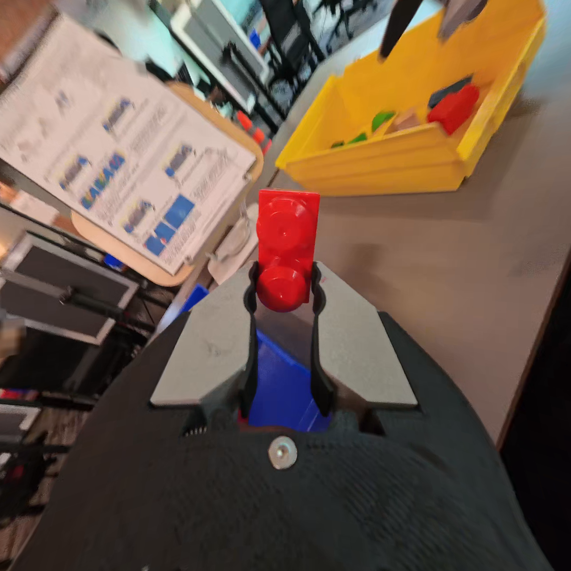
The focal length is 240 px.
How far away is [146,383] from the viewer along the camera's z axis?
6.7cm

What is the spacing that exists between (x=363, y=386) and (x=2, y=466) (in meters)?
1.242

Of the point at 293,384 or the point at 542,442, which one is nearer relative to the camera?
the point at 542,442

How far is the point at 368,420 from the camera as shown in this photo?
6.4cm

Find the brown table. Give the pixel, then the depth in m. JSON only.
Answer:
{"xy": [417, 247], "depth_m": 0.292}

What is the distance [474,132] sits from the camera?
254 mm

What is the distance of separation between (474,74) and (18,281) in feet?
3.546

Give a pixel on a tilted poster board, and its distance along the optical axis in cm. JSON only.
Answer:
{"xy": [123, 148], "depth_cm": 44.6}

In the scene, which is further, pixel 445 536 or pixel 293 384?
pixel 293 384

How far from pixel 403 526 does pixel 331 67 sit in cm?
106.1

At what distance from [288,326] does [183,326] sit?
0.293 m

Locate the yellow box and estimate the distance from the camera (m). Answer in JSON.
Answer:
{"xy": [401, 154], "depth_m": 0.276}

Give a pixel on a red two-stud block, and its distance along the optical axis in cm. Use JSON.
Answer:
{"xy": [287, 244], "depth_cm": 11.6}

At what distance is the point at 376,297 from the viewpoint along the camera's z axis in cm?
29.7

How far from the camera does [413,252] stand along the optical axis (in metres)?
0.293

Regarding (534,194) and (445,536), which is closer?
(445,536)

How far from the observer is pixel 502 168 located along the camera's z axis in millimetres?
269

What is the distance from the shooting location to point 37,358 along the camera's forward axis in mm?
1569

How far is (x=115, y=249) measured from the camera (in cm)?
45.4

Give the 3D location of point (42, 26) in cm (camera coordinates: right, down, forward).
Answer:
(-420.5, -447.8, 414.9)

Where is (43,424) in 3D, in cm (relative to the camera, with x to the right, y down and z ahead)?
(-358.7, 206.4, 355.6)
